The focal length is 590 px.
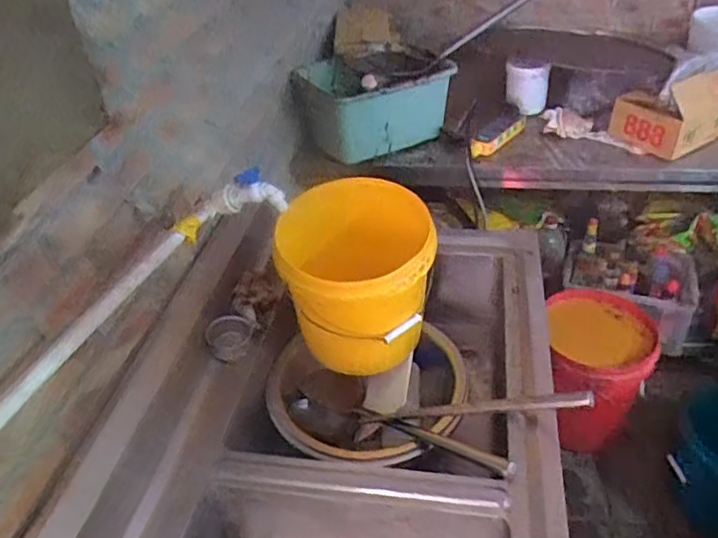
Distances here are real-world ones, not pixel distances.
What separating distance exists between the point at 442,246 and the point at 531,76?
66.9 centimetres

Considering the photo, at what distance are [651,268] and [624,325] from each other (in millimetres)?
230

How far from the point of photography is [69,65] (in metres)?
0.62

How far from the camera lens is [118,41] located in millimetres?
795

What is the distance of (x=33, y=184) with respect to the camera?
0.62 meters

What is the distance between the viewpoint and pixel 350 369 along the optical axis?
1.07 metres

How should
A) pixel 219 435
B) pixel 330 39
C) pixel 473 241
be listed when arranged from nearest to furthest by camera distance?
pixel 219 435 → pixel 473 241 → pixel 330 39

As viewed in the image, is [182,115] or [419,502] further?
[182,115]

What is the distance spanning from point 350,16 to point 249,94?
750 millimetres

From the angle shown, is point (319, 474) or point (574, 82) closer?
point (319, 474)

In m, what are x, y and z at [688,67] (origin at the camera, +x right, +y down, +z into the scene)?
(0.751, -0.459, 1.352)

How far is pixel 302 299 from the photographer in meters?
0.95

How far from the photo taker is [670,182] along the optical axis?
141.8 centimetres

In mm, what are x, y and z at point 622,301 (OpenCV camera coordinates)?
(701, 85, 1578)

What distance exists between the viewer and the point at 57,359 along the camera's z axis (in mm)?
596

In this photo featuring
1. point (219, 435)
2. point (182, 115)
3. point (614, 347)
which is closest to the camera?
point (219, 435)

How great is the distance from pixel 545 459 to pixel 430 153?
0.87m

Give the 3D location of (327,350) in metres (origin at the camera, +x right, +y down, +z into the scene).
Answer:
(-0.054, 0.142, 1.031)

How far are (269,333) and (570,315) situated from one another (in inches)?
34.40

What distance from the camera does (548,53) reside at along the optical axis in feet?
6.64

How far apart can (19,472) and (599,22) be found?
182.3 centimetres

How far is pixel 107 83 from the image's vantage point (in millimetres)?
788

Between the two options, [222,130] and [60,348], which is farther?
[222,130]
